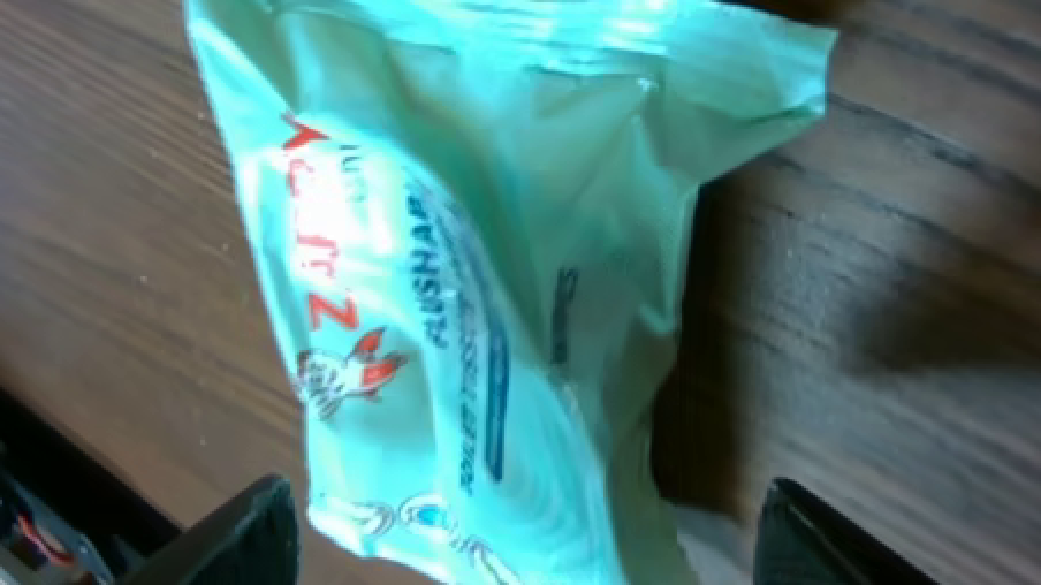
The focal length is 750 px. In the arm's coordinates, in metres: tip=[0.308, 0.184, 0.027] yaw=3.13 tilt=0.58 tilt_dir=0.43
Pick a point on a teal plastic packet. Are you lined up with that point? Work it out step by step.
Teal plastic packet: at (480, 123)
Going straight down, the gripper lands at: (539, 493)
Offset right in the picture ~ -0.016 m
Offset up in the picture ~ 0.043 m
Picture right, in the arm's axes = (cos(yaw), sin(yaw)) = (cos(3.13), sin(3.13)) = (-1.000, 0.012)
Picture up, in the arm's axes = (-sin(yaw), cos(yaw)) = (-0.012, -1.000)
Move = offset right * picture right + offset up * picture up = -0.016 * (-1.000, 0.012) + 0.043 * (-0.012, -1.000) = (0.015, -0.043) m
New position = tip + move = (0.308, 0.184) + (0.015, -0.043) = (0.323, 0.141) m
Distance to move = sqrt(0.015**2 + (-0.043)**2) = 0.046 m
Lined up (within 0.02 m)? 0.046 >= 0.02, so no
